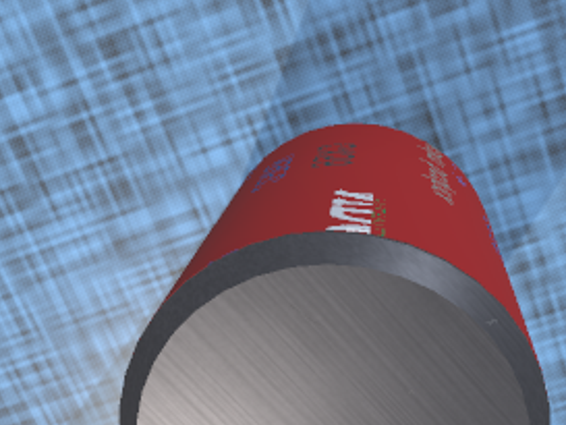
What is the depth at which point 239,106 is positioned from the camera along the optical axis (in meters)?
0.251

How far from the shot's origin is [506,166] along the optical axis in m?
0.247

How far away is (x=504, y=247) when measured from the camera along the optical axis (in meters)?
0.252

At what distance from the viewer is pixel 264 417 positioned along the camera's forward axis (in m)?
0.152

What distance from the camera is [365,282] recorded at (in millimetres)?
144

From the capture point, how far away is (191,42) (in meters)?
0.248

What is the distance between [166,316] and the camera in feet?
0.497

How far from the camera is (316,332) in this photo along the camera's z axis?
0.482ft
